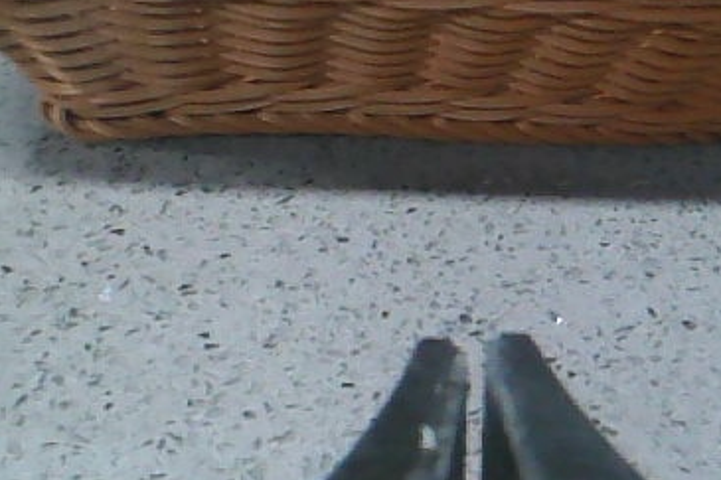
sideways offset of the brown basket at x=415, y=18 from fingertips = Left by 1.0 cm
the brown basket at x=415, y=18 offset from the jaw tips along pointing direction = 9.2 cm
